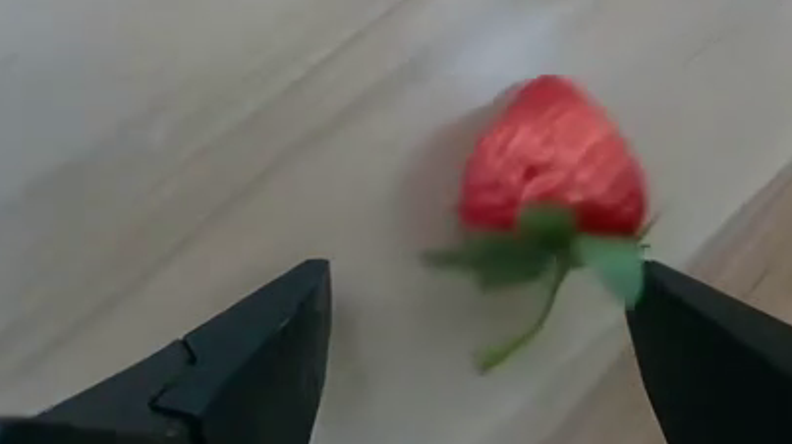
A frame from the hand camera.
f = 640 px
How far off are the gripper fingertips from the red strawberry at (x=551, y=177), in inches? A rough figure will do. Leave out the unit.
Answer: 1
